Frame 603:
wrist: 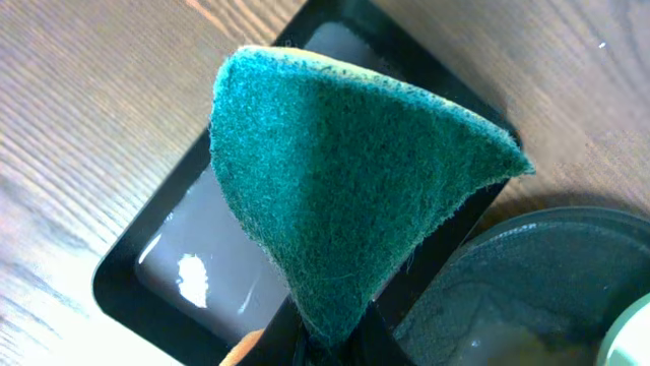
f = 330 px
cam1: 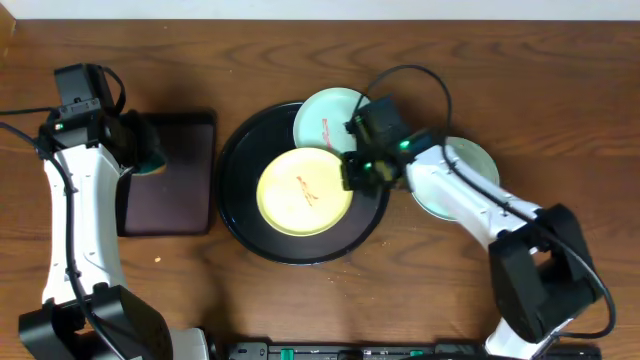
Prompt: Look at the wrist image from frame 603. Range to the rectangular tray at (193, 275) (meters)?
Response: 0.256m

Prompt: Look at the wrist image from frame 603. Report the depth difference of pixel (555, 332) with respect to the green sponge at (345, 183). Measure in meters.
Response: 0.225m

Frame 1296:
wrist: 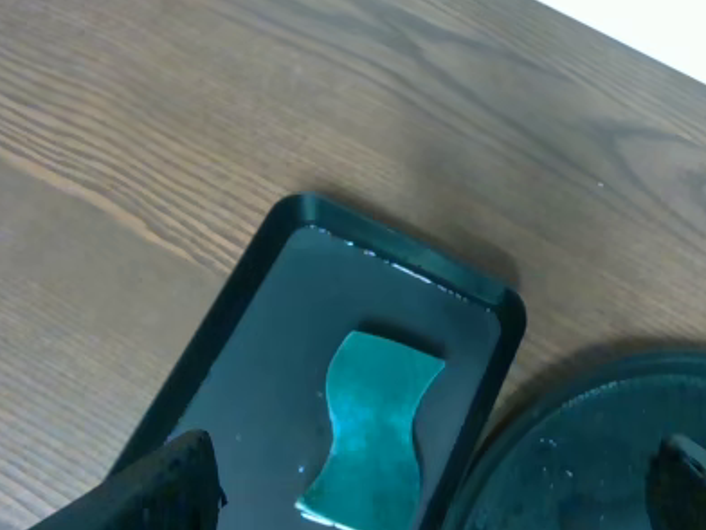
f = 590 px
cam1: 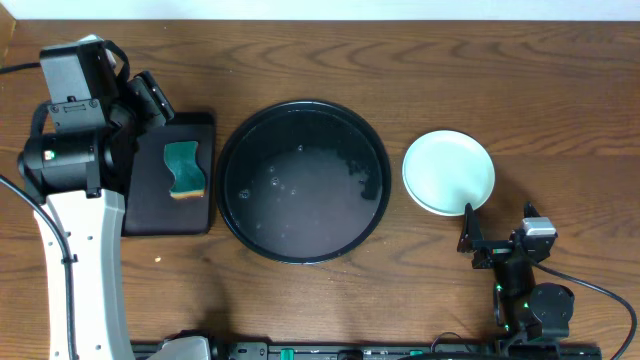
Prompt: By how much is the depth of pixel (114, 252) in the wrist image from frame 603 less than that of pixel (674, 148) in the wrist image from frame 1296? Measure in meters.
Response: 0.245m

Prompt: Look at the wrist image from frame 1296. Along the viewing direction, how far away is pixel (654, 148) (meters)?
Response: 0.462m

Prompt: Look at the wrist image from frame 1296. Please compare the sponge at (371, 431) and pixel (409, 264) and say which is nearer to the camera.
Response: The sponge at (371, 431)

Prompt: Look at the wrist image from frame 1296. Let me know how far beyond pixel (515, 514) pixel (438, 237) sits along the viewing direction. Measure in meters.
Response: 0.066m

